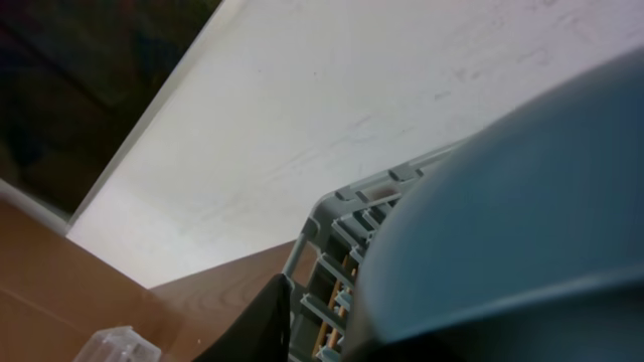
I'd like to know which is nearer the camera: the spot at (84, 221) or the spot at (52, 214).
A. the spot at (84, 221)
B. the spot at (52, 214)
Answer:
A.
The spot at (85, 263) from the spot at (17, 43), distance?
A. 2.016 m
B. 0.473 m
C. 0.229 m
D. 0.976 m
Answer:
D.
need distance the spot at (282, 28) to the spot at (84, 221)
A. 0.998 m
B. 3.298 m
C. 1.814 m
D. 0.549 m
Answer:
A.
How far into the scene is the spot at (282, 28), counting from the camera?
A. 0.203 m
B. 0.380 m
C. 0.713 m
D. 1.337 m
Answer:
B.
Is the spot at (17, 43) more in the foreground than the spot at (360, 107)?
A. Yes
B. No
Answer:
B.
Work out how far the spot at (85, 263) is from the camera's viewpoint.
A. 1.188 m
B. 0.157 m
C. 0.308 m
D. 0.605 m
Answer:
A.
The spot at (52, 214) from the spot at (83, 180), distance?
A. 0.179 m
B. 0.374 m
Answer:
A.
